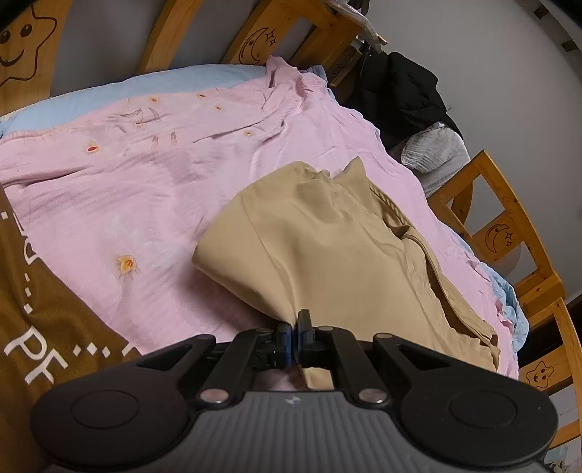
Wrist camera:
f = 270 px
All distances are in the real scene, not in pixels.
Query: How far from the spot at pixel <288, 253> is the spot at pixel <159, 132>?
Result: 16.9 cm
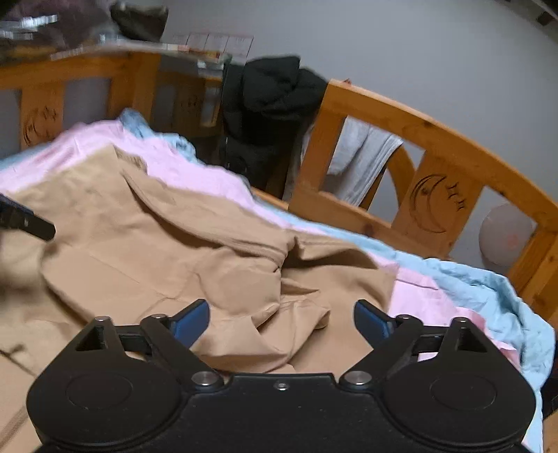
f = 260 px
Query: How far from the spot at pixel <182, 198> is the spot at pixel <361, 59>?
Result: 202.9 cm
